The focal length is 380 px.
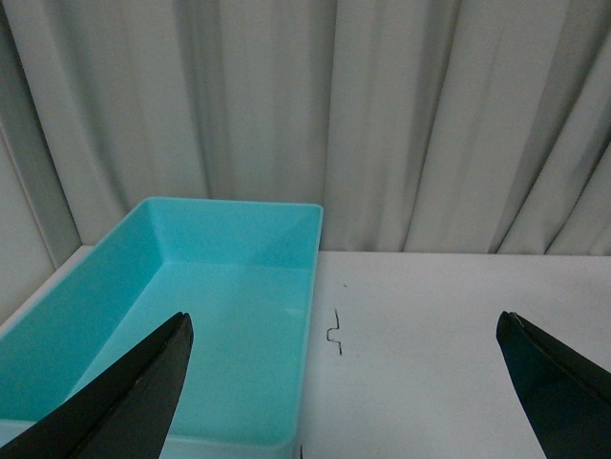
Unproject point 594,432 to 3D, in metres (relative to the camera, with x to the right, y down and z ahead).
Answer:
(0.055, 0.038, 0.072)

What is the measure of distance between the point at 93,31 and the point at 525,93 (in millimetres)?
507

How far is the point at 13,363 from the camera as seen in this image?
0.313 meters

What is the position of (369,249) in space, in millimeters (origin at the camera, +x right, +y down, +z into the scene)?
(99, 21, 585)

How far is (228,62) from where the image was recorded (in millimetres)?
433

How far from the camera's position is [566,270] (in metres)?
0.555

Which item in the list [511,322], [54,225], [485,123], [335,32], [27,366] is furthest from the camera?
[54,225]

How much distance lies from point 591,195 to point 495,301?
20.9cm

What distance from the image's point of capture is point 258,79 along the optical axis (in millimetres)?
442

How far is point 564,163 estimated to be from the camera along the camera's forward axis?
50.0cm

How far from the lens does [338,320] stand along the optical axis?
46.2cm

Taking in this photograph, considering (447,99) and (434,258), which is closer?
(447,99)

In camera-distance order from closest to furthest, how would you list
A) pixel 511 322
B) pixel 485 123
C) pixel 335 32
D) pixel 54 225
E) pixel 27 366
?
pixel 511 322, pixel 27 366, pixel 335 32, pixel 485 123, pixel 54 225

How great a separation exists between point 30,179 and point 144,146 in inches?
5.82

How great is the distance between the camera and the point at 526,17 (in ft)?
1.315

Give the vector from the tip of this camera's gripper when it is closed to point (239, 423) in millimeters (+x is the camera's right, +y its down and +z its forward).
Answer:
(-69, 151, 245)

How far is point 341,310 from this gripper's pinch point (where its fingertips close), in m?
0.384

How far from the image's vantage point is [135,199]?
0.550 metres

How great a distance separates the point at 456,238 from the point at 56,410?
0.577m

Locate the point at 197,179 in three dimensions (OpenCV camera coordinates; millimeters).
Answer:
(-145, -75, 511)

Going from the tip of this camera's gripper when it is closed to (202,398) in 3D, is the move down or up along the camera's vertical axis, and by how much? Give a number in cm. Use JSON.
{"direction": "down", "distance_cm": 13.7}

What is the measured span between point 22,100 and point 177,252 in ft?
0.860

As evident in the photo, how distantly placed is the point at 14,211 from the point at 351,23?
1.494 ft

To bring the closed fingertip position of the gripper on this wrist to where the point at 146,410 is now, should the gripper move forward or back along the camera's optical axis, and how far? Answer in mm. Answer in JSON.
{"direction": "back", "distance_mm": 25}

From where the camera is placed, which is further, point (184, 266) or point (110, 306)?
point (184, 266)

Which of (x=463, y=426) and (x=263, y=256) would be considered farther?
(x=263, y=256)

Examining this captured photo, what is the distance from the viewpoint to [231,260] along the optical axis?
1.795ft
